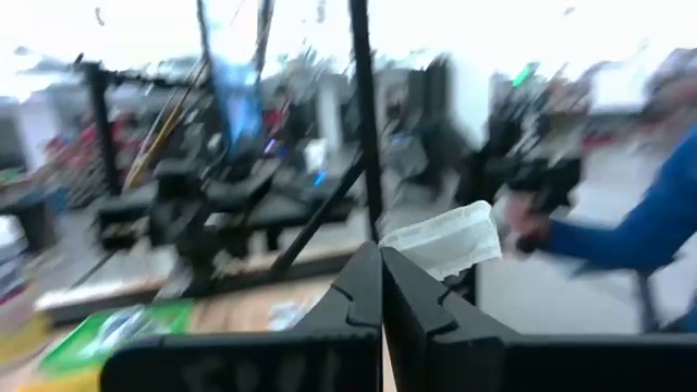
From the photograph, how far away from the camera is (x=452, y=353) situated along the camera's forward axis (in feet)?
0.174

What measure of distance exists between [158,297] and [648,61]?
396.7cm

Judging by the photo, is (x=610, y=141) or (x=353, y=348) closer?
(x=353, y=348)

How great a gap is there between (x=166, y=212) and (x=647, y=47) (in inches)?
153.73

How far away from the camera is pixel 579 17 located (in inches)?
112.14

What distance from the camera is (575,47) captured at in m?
2.900

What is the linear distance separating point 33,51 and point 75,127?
574mm

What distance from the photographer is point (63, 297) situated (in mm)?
715

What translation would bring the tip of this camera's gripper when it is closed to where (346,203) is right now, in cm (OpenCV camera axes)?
(-2.0, -1.1, 62.1)

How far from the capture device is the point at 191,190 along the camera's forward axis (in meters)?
0.521

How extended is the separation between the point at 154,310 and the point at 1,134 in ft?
10.791

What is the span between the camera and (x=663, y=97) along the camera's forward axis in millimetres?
3053

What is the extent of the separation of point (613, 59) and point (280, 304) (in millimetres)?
3582

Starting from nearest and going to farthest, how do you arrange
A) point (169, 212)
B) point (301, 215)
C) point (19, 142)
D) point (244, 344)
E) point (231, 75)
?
point (244, 344)
point (169, 212)
point (301, 215)
point (231, 75)
point (19, 142)

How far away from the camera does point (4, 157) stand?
107.70 inches

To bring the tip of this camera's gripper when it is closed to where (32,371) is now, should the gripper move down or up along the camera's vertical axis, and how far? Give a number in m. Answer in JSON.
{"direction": "down", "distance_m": 0.233}

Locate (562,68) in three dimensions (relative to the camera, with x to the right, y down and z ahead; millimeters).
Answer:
(1768, -1100, 2928)

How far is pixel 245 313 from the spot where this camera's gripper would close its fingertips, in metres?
0.576

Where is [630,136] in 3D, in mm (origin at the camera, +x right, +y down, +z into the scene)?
(2526, -568, 3165)

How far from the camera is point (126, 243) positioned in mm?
470

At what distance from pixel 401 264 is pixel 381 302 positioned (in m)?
0.021

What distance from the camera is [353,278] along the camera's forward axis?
3.22 inches

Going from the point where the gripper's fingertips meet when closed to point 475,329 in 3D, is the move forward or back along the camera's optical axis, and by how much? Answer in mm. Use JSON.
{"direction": "back", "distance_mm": 50}

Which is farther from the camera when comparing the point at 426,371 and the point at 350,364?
the point at 426,371

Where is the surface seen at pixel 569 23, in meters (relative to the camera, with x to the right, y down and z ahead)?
(1.776, -1.436, 2.849)

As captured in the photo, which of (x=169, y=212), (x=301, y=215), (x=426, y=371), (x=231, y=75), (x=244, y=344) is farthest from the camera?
(x=231, y=75)

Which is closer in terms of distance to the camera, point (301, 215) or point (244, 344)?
point (244, 344)
